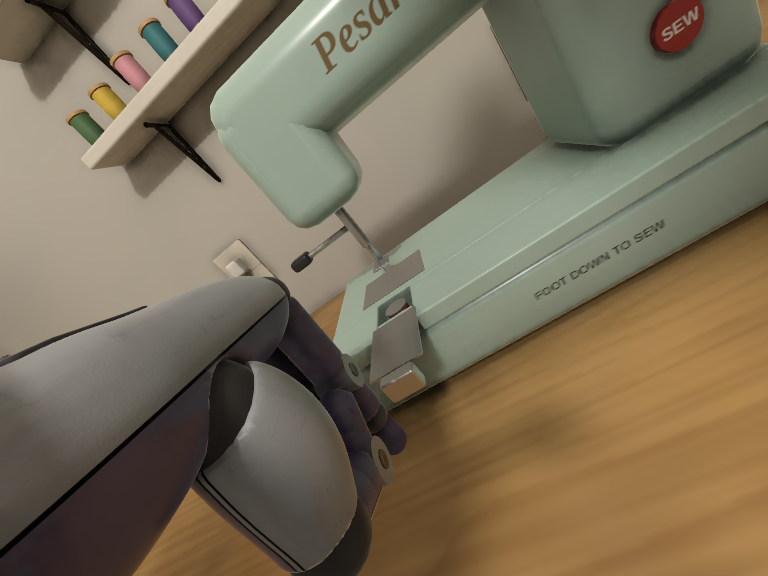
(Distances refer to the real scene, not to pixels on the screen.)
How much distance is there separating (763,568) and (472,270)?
0.178 metres

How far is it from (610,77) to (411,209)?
39.3 centimetres

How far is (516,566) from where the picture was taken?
15.3cm

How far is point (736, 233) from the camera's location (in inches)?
8.31

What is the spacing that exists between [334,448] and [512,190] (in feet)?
0.948

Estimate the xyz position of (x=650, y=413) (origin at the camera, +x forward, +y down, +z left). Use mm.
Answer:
(166, 62, -132)

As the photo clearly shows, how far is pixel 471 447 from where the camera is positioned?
0.215m

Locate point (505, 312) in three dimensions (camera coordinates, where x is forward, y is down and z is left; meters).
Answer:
(0.241, 0.018, -0.088)

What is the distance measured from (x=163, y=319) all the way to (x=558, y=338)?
0.239m

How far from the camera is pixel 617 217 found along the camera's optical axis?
212mm

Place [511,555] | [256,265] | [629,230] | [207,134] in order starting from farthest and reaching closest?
[256,265] → [207,134] → [629,230] → [511,555]

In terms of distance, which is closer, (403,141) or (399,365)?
(399,365)

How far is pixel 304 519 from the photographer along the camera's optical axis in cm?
7.8

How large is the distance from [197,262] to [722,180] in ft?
2.353

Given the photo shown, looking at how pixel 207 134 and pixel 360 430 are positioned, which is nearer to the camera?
pixel 360 430

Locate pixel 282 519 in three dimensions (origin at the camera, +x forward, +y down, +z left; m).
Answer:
(0.075, 0.052, 0.023)

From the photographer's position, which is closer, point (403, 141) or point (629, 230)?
point (629, 230)

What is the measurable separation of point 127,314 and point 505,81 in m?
0.593

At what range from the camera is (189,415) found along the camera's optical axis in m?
0.062

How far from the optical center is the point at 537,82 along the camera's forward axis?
274 millimetres

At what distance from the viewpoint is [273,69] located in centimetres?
23.1

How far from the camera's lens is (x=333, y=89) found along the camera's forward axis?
0.777 ft

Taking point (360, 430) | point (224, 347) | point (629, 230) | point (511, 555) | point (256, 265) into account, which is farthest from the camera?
point (256, 265)
